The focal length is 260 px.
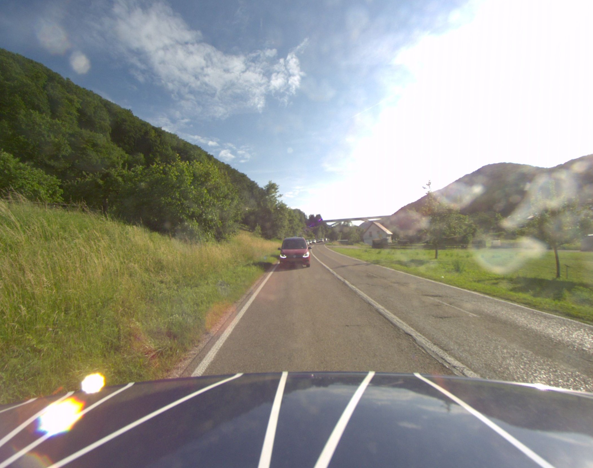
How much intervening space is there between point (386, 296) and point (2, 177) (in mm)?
27316

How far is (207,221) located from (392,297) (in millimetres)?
13774

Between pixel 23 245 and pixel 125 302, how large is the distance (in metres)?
3.45

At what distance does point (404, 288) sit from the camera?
8313mm

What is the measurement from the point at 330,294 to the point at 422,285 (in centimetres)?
332

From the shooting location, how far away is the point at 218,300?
6.66 meters

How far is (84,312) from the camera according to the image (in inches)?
172

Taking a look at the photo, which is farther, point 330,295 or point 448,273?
point 448,273

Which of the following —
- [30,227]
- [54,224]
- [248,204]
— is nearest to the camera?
[30,227]

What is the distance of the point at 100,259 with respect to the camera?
745 centimetres

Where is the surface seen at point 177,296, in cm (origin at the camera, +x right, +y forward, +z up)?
(-353, 735, -184)

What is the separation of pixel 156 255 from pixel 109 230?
2.25 m

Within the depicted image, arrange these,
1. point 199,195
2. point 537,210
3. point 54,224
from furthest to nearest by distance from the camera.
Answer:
point 199,195 → point 537,210 → point 54,224

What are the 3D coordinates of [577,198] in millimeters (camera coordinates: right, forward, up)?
(12753, 12335, 1597)

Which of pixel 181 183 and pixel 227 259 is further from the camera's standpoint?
pixel 181 183

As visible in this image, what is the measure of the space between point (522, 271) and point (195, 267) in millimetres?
18043

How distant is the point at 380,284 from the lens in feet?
29.9

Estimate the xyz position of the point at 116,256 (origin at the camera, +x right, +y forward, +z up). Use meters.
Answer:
(-5.95, 8.17, -0.74)

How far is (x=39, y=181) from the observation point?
20278 mm

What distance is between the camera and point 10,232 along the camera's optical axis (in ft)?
22.0

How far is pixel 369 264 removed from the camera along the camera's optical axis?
16.6 meters

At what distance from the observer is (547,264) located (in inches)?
713
